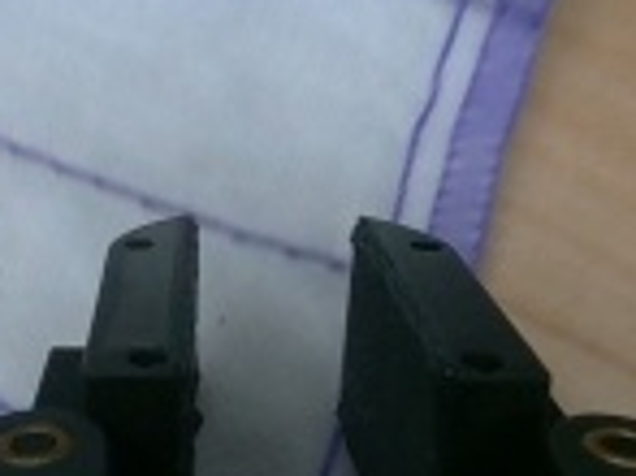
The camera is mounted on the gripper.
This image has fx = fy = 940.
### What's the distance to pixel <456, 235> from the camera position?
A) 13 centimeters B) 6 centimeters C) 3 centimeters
A

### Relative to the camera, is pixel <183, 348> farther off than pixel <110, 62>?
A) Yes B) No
B

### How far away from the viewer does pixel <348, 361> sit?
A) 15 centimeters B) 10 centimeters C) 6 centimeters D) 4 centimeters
B

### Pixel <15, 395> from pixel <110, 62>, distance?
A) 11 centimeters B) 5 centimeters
B

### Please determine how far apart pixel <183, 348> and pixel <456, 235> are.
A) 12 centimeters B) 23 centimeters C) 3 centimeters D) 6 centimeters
D

